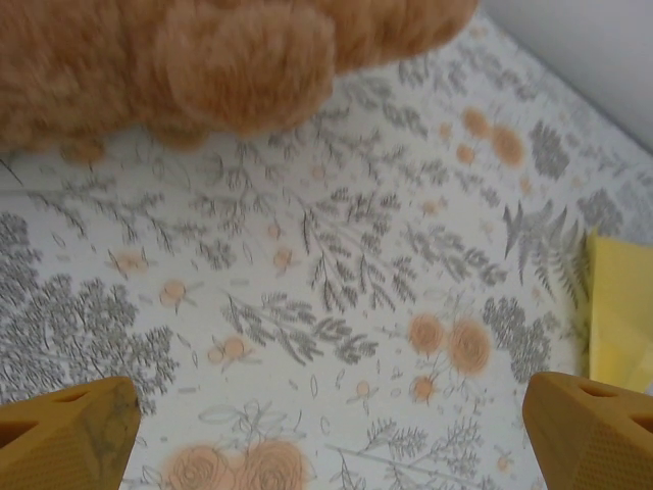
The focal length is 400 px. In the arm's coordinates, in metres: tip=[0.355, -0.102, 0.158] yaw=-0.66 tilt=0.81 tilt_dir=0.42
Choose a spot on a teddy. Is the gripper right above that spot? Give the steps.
Teddy: at (185, 68)
Where the gripper would land: (213, 370)
Gap right in the picture: about -0.034 m
Gap up in the picture: about 0.118 m
Picture right, in the arm's axes = (cos(yaw), sin(yaw)) = (cos(-0.66), sin(-0.66)) = (0.790, -0.613)
Picture up, in the arm's axes = (-sin(yaw), cos(yaw)) = (0.613, 0.790)
Move = gap right * picture right + gap up * picture up = -0.034 * (0.790, -0.613) + 0.118 * (0.613, 0.790) = (0.045, 0.114) m
Goal = tip + move = (0.355, -0.102) + (0.045, 0.114) = (0.400, 0.012) m
Length of the move = sqrt(0.045^2 + 0.114^2) = 0.123 m
Lined up (within 0.02 m)? 0.123 >= 0.02, so no
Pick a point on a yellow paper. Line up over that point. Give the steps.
Yellow paper: at (622, 265)
Where the gripper would land: (213, 370)
Gap right in the picture: about 0.361 m
Gap up in the picture: about 0.079 m
Picture right, in the arm's axes = (cos(yaw), sin(yaw)) = (cos(-0.66), sin(-0.66)) = (0.790, -0.613)
Picture up, in the arm's axes = (-sin(yaw), cos(yaw)) = (0.613, 0.790)
Move = gap right * picture right + gap up * picture up = 0.361 * (0.790, -0.613) + 0.079 * (0.613, 0.790) = (0.334, -0.159) m
Goal = tip + move = (0.355, -0.102) + (0.334, -0.159) = (0.689, -0.261) m
Length of the move = sqrt(0.334^2 + (-0.159)^2) = 0.370 m
Lined up already (within 0.02 m)? 0.370 >= 0.02, so no
